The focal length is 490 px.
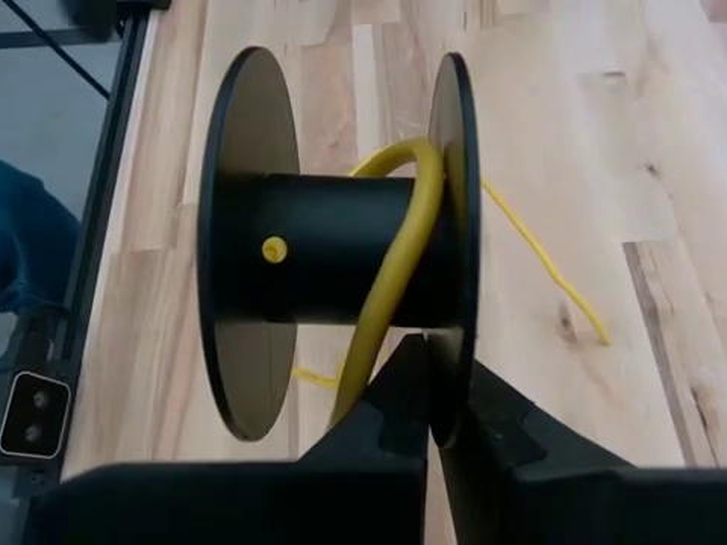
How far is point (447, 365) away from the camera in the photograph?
8.2 cm

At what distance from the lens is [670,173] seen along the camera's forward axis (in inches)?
13.76

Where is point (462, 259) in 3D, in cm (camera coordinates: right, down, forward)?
(1.6, -0.2, 7.7)

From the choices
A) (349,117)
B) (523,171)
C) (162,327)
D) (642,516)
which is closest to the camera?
(642,516)

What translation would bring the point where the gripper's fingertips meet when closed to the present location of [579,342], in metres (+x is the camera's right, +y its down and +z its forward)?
(0.122, 0.025, 0.196)

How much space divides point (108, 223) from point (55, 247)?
0.266 metres

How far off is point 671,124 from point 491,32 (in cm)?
16.6

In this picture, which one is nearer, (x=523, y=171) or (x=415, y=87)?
(x=523, y=171)

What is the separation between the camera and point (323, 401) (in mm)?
301

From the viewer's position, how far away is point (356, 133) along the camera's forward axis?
383mm

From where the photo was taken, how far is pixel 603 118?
1.227ft

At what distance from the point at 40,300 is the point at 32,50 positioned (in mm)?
1366

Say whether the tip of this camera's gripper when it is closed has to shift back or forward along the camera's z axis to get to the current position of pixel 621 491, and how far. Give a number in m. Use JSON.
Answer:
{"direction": "back", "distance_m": 0.071}

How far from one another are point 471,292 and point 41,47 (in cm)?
191.7

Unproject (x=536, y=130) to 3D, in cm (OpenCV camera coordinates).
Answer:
(13.4, -10.9, 37.3)

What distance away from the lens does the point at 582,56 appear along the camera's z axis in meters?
0.402

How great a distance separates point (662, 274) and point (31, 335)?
1.306 feet

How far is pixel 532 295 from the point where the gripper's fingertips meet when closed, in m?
0.232

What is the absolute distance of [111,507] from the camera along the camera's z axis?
0.118 ft

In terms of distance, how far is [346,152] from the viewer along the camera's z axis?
1.237 feet

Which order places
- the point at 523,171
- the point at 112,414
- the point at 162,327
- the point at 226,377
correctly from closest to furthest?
the point at 226,377, the point at 112,414, the point at 162,327, the point at 523,171

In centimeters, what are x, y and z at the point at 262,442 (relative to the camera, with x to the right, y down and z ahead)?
(-5.9, 10.1, 29.3)

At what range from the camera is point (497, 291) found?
1.056 ft

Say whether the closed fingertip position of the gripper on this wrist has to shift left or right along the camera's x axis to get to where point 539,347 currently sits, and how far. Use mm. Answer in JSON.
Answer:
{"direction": "right", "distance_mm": 96}

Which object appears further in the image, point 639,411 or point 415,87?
point 415,87

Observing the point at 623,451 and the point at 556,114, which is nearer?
the point at 623,451

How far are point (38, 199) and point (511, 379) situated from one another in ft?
1.763
